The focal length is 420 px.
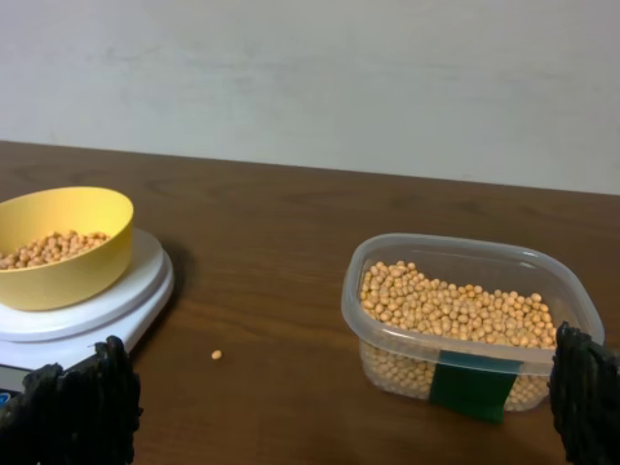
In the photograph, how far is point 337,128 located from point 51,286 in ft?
1.36

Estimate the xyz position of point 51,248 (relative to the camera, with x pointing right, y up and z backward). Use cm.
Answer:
(-20.4, -1.3, -34.2)

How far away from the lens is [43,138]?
702 millimetres

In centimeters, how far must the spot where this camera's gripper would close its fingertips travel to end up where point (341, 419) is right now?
19.8

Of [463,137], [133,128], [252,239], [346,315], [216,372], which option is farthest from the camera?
[133,128]

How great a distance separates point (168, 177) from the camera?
60.0 cm

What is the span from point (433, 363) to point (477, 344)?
0.03m

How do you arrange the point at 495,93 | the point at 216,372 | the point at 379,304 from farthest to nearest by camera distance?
the point at 495,93 → the point at 216,372 → the point at 379,304

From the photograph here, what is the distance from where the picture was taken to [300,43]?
54.6 cm

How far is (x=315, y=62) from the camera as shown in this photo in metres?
0.55

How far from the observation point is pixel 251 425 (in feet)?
0.89

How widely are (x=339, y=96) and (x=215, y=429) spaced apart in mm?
444

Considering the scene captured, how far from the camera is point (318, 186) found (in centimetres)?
57.8

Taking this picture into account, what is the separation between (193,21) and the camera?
22.02 inches

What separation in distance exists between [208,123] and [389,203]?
0.30 meters

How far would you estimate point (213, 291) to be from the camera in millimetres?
386

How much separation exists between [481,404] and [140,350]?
0.25m

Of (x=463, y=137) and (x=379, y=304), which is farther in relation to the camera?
(x=463, y=137)

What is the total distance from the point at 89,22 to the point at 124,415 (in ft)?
2.14

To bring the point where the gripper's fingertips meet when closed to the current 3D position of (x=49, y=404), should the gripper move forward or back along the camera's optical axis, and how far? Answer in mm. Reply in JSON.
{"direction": "back", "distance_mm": 23}

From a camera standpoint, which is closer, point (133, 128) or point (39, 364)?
point (39, 364)

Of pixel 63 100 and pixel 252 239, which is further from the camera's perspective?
pixel 63 100

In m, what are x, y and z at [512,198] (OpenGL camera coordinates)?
(0.273, 0.046, -0.549)

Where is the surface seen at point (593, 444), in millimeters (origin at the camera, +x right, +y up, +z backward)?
(57, -42, -80)

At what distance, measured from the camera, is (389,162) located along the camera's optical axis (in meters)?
0.60

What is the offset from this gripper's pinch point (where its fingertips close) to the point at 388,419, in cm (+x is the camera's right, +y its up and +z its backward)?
(4.6, -8.7, -17.6)

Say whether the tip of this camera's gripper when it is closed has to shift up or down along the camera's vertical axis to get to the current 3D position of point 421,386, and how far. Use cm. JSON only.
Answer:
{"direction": "down", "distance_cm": 6.6}
